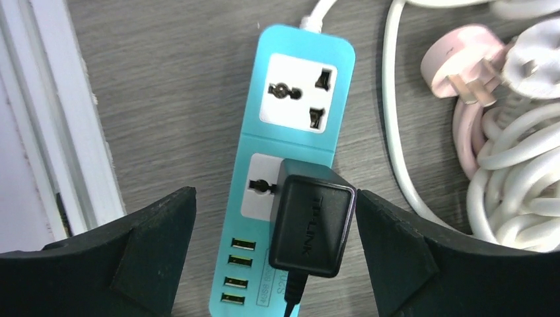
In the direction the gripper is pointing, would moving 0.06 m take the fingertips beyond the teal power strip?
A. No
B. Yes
B.
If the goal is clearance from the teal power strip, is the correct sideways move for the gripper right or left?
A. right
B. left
B.
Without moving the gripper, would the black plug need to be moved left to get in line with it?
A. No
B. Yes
B.
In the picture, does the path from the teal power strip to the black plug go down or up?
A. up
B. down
B.
